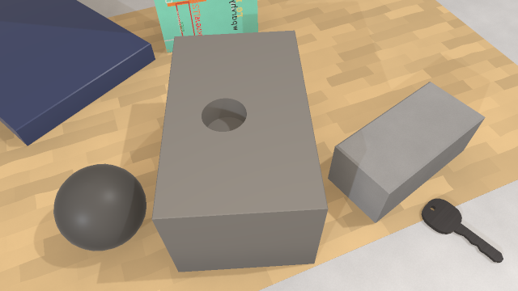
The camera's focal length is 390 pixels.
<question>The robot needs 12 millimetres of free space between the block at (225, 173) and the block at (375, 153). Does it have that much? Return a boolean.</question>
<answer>True</answer>
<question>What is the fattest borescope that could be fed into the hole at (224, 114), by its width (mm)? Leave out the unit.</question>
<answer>28</answer>
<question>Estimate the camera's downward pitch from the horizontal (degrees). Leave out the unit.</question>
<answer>52</answer>
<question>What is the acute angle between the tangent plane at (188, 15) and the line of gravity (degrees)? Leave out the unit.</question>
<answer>0</answer>
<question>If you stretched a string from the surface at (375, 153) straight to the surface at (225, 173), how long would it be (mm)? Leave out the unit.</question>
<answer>109</answer>
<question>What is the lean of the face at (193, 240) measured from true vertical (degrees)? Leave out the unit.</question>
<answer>0</answer>
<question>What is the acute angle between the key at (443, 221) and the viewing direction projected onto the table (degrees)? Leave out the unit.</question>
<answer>41</answer>
